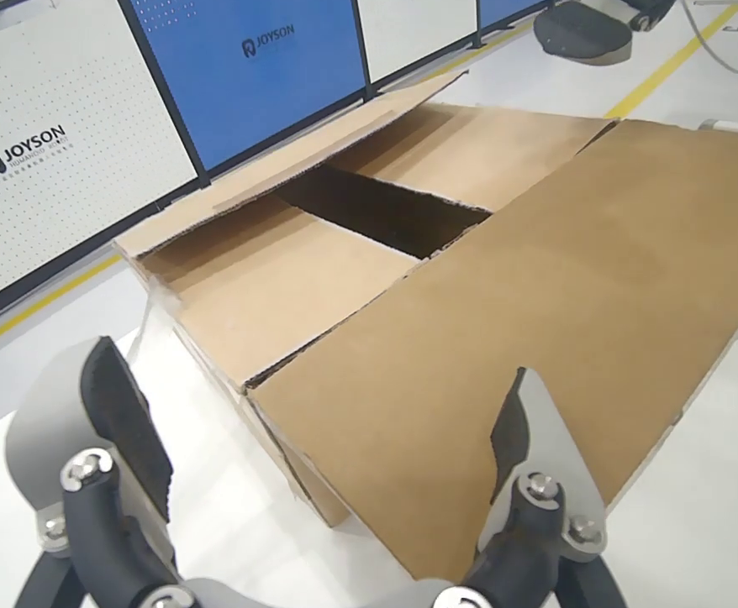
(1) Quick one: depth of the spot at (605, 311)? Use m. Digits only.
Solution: 0.16
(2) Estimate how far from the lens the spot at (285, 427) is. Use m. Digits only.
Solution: 0.14
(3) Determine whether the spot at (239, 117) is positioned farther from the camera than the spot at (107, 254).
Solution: yes
